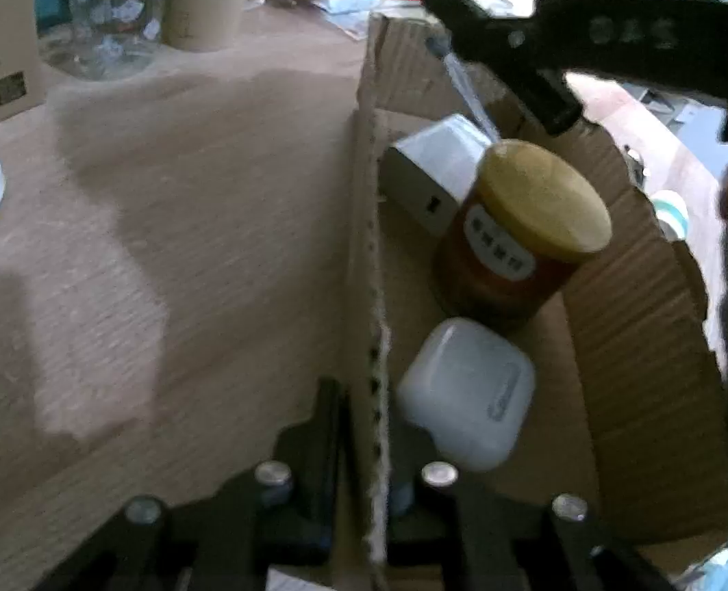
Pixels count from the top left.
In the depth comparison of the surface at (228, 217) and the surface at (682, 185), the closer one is the surface at (228, 217).
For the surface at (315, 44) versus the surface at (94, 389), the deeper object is the surface at (315, 44).
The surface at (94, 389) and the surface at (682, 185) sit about 21.6 inches from each other.
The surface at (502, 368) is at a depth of 5.5 inches.
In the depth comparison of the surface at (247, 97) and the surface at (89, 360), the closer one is the surface at (89, 360).
